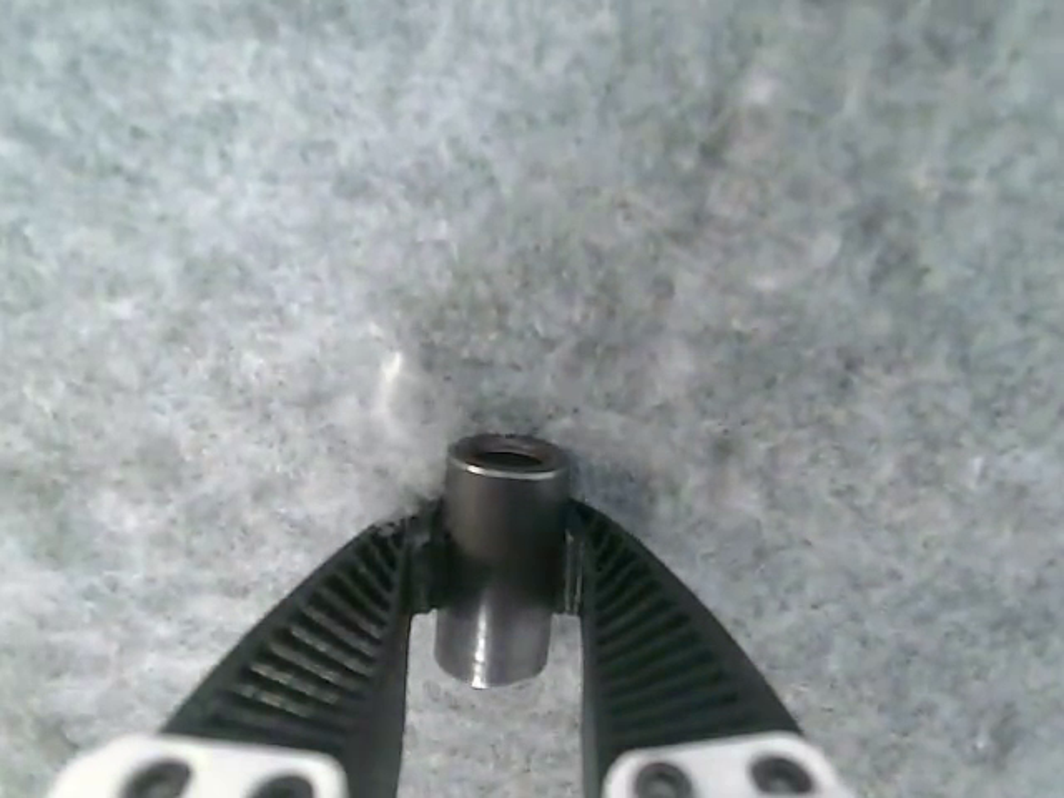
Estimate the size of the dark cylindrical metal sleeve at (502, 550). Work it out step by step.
True size ≈ 3.7 cm
Endpoints: (494, 685), (510, 436)
Size in the image = √((510 − 494)² + (685 − 436)²) = 250 px
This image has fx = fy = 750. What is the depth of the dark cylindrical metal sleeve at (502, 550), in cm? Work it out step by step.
Distance from the camera = focal length × true size ÷ size in the image = 750 × 3.7 ÷ 250 = 11.1 cm
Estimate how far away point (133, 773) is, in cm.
7.1
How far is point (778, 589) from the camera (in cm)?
12.3
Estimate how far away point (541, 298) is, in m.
0.109
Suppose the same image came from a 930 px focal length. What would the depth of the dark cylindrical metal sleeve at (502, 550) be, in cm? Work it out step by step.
Distance from the camera = focal length × true size ÷ size in the image = 930 × 3.7 ÷ 250 = 13.8 cm
